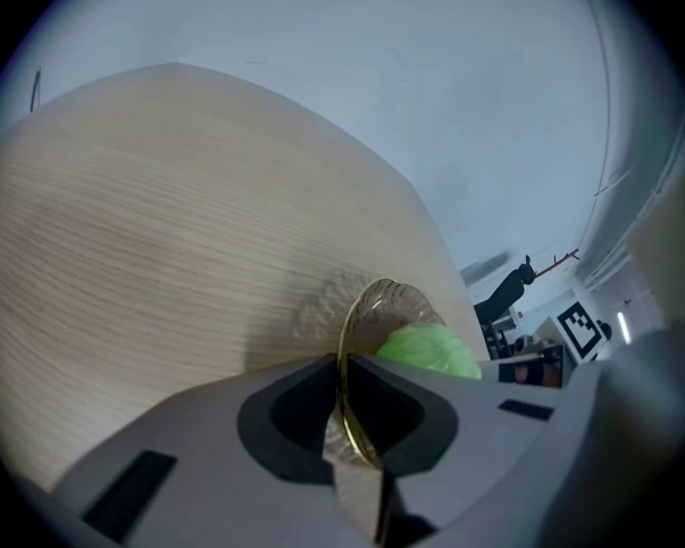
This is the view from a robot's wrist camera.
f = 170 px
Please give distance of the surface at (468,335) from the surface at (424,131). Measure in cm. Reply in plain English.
The vector from the surface at (468,335) to the surface at (424,131) has a length of 68.5 centimeters.
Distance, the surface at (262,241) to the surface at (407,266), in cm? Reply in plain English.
The vector from the surface at (262,241) to the surface at (407,266) has a length of 19.7 centimeters.
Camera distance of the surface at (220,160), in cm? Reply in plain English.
The depth at the surface at (220,160) is 12.5 centimeters.
